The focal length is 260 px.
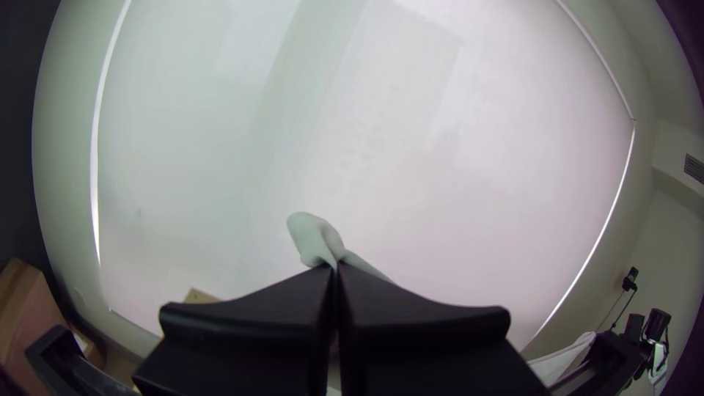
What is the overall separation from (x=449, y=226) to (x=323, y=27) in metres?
0.529

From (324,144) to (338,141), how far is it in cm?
2.8

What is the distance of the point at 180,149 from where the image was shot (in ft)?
1.600

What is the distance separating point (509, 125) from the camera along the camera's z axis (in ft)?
1.609

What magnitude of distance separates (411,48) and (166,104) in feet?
1.791

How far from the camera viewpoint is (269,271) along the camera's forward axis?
58.9 centimetres

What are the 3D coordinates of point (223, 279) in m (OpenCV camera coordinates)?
(-0.293, 0.206, 0.593)

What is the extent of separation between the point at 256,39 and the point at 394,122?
0.333 metres

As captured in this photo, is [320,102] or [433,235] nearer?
[320,102]

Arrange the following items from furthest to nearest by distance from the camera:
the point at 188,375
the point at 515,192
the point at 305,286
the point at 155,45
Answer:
the point at 515,192
the point at 155,45
the point at 305,286
the point at 188,375

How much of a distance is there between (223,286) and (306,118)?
1.550 ft

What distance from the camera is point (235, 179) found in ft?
1.690

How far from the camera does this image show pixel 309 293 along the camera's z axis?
6.5cm

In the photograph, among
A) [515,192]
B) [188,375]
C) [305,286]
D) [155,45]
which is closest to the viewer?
[188,375]

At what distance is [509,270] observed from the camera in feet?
2.097

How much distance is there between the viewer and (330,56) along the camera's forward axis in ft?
1.448

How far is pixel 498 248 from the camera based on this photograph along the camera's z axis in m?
0.608

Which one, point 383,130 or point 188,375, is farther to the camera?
point 383,130

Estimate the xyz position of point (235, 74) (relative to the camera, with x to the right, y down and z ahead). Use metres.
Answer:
(-0.206, -0.259, 0.443)

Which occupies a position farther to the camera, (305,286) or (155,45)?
(155,45)

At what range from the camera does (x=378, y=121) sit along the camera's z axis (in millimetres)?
488

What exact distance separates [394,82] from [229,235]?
0.494 metres

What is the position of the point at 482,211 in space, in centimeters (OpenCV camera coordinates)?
(37.0, 2.7, 56.7)
